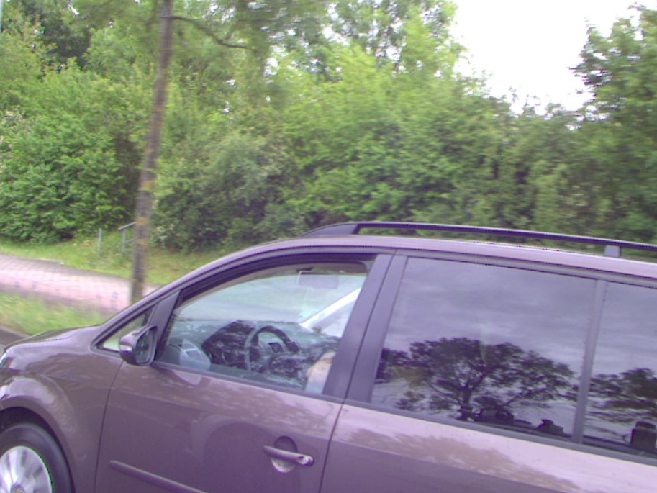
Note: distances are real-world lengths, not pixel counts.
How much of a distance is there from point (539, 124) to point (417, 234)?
151 inches

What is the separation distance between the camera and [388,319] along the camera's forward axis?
3889 millimetres

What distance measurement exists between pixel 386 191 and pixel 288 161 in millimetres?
4100

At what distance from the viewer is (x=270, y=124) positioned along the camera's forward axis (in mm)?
17659

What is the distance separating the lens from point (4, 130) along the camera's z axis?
24072 mm

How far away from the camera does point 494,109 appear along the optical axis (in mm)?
14333

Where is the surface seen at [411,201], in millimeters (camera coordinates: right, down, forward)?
(1783, -913, 14985)

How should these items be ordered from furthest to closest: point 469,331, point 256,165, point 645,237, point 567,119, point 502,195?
point 256,165, point 567,119, point 502,195, point 645,237, point 469,331

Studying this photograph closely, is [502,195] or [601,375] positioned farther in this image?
[502,195]

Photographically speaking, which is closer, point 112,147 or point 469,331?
point 469,331

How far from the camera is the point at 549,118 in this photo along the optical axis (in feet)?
45.4

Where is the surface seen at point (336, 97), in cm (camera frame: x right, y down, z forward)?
(24, -390, 1933)

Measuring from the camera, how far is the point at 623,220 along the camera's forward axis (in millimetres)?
12278

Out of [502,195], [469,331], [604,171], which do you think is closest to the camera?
[469,331]

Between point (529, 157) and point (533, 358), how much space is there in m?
11.2

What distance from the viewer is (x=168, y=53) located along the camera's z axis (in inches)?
316

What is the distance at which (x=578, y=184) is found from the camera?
13.2 metres

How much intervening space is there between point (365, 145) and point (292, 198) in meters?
2.77

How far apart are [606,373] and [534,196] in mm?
11072

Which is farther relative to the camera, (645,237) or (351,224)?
(351,224)

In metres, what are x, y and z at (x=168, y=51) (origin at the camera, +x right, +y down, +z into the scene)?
(-1.78, -2.10, 8.04)

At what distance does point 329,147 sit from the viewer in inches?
674

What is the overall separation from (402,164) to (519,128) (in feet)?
8.59
